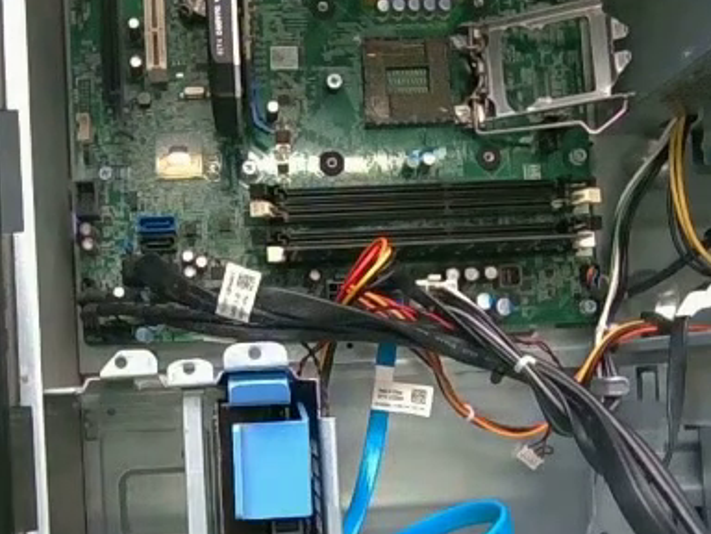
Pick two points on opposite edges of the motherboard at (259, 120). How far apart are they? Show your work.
Actual size ≈ 22.2 cm
Edges: (73, 120), (552, 120)
Size in the image = 552 − 73 = 479 px
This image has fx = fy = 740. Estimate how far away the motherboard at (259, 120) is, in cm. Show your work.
Distance = focal length × actual size / size in the image = 740 × 22.2 / 479 = 34.3 cm
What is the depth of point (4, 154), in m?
0.19
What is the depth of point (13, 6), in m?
0.19
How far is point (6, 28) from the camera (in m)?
0.19
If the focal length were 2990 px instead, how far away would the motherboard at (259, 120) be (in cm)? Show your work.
Distance = focal length × actual size / size in the image = 2990 × 22.2 / 479 = 138.6 cm
